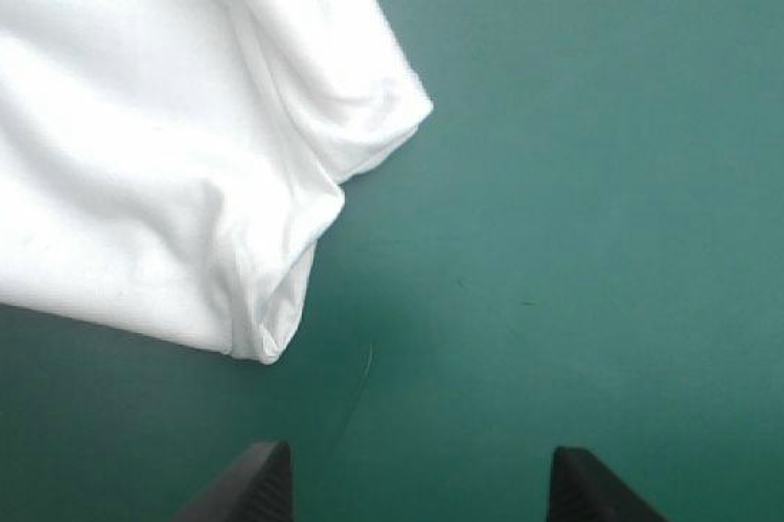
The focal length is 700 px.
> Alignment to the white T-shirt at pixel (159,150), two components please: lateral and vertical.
Slide 3.1in to the left and 1.7in up.
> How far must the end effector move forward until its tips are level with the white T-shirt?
Roughly 4.6in ahead of the tips.
